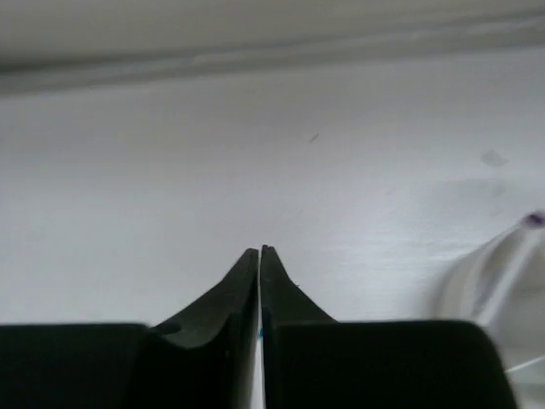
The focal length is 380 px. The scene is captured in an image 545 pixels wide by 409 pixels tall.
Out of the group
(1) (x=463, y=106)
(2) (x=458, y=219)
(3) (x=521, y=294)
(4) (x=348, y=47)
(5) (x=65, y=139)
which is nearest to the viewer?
(3) (x=521, y=294)

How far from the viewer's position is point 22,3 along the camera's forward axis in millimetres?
385

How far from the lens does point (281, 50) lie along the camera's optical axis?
406 millimetres

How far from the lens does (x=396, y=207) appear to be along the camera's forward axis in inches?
13.43

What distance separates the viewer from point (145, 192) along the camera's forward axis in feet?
1.273

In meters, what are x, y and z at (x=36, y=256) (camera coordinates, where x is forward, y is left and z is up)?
(0.390, 0.243, -0.054)

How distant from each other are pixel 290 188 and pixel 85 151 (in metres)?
0.231

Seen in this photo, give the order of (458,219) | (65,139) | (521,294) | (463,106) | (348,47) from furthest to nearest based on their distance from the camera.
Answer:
(65,139) > (348,47) > (463,106) > (458,219) > (521,294)

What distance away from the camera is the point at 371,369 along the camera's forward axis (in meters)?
0.031

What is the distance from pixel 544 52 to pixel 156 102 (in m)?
0.392

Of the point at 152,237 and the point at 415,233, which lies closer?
the point at 415,233

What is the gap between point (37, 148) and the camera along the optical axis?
16.84 inches

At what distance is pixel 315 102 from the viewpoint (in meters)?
0.384

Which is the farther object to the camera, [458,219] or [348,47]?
[348,47]

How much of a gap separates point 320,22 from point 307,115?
11.2 cm

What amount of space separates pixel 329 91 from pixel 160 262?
0.236 m

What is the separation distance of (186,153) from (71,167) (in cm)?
13.3

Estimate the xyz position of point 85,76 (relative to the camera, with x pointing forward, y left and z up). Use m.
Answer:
(0.446, 0.220, 0.150)

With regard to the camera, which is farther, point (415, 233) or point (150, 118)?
point (150, 118)

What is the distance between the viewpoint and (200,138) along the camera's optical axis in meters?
0.394

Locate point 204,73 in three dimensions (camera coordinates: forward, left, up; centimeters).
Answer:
(41.6, 7.4, 14.2)

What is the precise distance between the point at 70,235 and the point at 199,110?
0.185 meters

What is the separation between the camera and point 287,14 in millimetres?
405
